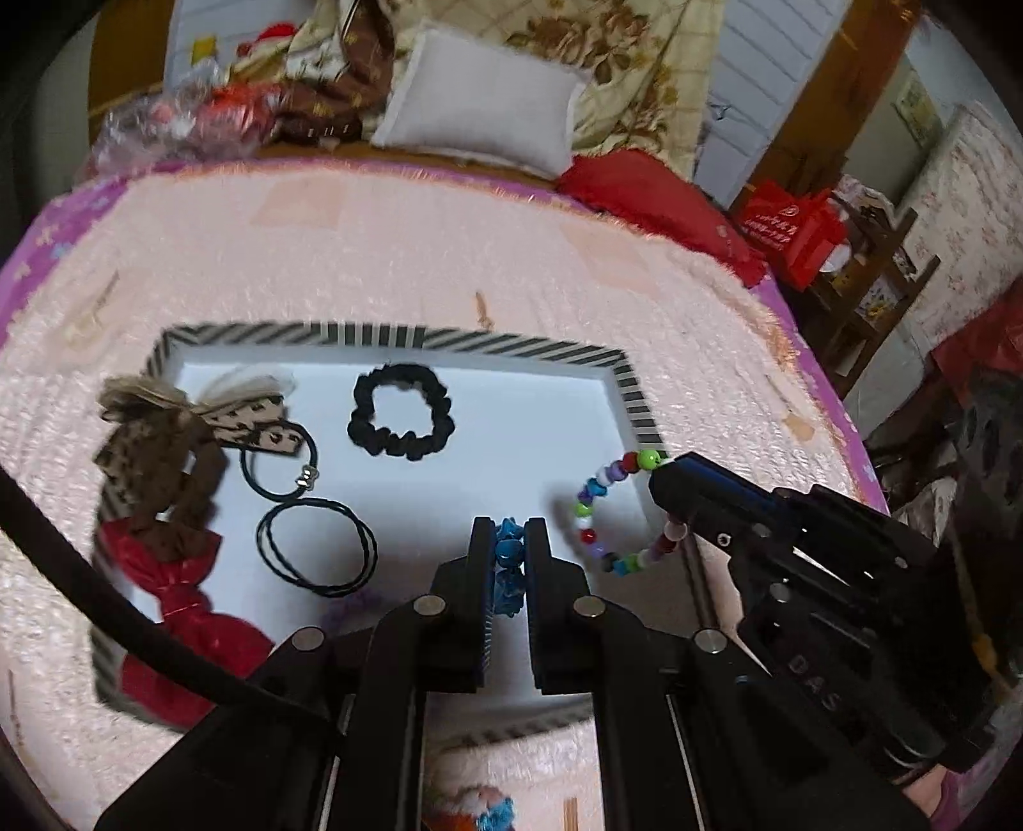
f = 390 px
Input: If the camera faces along -z, as in OpenGL, which would have the smaller z coordinate, the black scrunchie or the red bow?
Output: the black scrunchie
Input: If this scene were split into depth-ordered layers for compositing, would the layer for the red bow sit above the layer for the black scrunchie?
Output: yes
